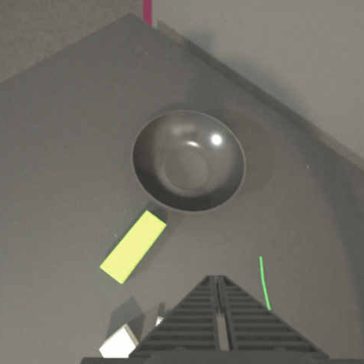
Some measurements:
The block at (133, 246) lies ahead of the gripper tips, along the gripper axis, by 13.6 cm.
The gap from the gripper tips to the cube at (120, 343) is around 17.4 cm.
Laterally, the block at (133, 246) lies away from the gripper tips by 9.6 cm to the left.
